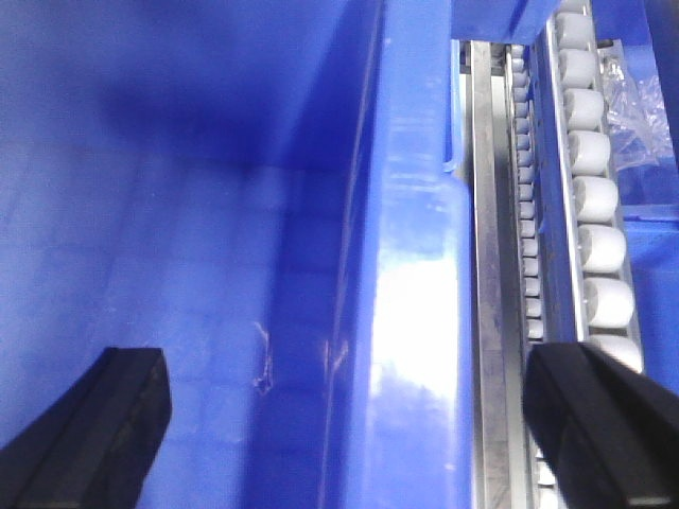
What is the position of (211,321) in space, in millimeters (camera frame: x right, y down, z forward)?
(-68, 45, 279)

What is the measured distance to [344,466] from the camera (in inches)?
4.34

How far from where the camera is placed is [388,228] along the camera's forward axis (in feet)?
0.41

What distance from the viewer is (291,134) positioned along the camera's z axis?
29.3 cm

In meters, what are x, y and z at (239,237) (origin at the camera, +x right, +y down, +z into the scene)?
(-0.057, -0.001, 0.299)

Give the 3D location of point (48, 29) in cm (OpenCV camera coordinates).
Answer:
(-13.3, -9.6, 24.0)

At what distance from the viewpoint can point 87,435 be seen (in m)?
0.08

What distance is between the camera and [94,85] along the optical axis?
0.27 meters

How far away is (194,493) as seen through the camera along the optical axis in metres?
0.25

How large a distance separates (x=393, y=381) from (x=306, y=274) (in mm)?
182

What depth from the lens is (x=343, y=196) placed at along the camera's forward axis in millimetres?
313

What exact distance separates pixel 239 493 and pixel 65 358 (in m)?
0.11

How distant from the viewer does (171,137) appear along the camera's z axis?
303mm

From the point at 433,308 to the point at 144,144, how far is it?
24.4 centimetres

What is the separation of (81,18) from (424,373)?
0.22 m

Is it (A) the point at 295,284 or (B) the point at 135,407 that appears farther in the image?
(A) the point at 295,284

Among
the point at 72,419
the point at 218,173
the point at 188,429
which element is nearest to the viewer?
the point at 72,419

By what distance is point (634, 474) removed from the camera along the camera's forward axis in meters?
0.08

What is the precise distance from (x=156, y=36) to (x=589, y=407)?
0.750 feet

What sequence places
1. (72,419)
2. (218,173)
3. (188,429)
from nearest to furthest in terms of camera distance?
1. (72,419)
2. (188,429)
3. (218,173)

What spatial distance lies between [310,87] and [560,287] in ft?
0.72

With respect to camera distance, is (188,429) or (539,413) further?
(188,429)

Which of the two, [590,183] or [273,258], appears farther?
[590,183]
